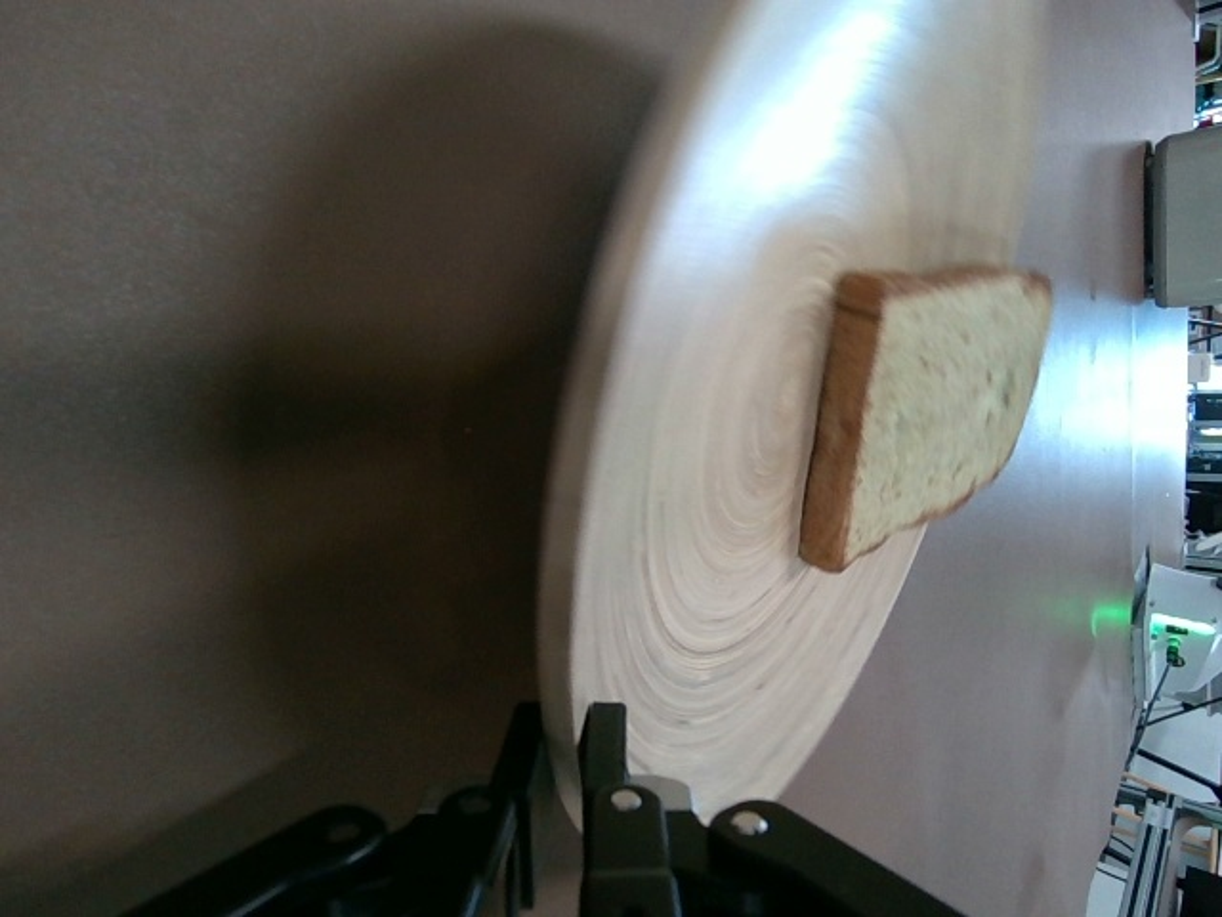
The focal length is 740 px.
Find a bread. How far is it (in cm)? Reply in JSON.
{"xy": [930, 371], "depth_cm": 29.4}
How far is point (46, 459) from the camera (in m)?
0.126
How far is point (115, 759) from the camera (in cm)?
13.5
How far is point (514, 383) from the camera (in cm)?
20.2
